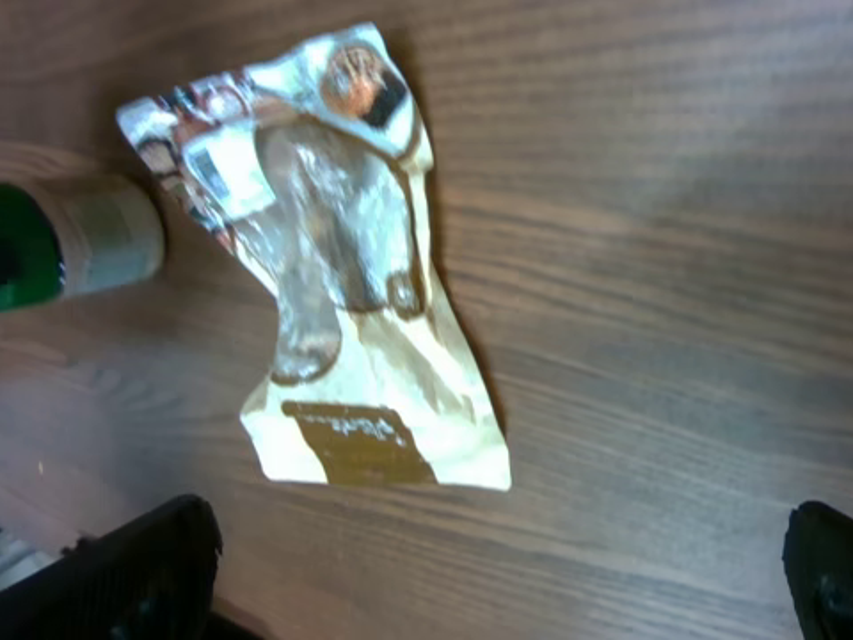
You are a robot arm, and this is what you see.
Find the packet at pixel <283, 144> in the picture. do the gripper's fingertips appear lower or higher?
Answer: lower
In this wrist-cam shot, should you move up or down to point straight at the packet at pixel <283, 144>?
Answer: up
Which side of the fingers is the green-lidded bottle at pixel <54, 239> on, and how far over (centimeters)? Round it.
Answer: 24 to the left
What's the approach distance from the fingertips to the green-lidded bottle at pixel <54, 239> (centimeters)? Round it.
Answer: 21
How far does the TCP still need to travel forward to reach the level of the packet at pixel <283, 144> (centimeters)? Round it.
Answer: 19
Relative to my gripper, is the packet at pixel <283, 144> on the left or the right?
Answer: left
